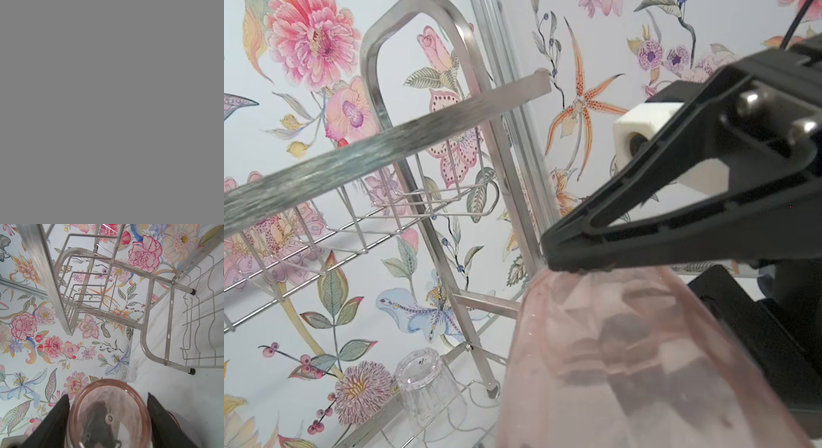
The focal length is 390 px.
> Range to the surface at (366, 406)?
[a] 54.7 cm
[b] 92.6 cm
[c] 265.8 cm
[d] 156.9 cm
a
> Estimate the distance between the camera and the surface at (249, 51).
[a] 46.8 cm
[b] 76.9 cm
a
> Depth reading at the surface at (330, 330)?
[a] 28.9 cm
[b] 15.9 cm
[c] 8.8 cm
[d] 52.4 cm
d
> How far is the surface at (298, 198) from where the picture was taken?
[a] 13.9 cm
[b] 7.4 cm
a
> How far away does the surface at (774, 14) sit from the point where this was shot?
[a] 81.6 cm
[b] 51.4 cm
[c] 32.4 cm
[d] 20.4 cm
b
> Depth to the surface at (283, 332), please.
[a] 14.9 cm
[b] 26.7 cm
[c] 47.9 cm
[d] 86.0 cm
c
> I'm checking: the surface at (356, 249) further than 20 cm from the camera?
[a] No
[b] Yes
b
